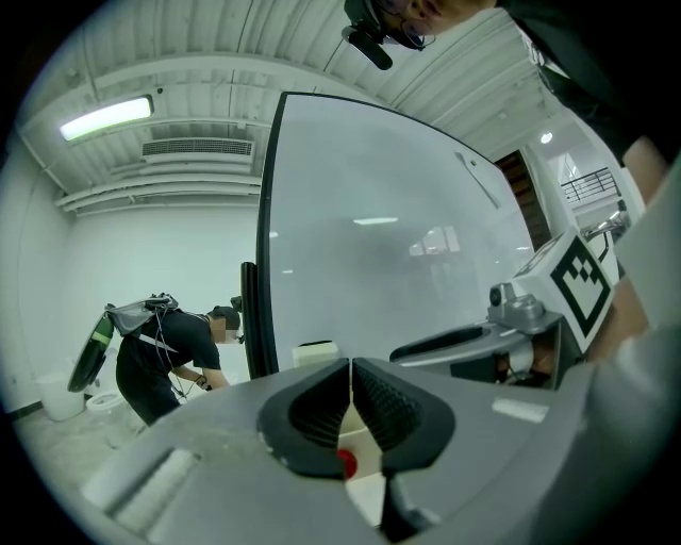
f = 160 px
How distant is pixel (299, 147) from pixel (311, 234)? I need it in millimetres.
203
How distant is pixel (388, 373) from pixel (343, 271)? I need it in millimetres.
182
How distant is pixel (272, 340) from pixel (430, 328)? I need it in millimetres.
268
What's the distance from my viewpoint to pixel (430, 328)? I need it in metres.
0.271
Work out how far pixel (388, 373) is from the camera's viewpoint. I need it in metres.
0.076
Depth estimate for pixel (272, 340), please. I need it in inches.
7.9
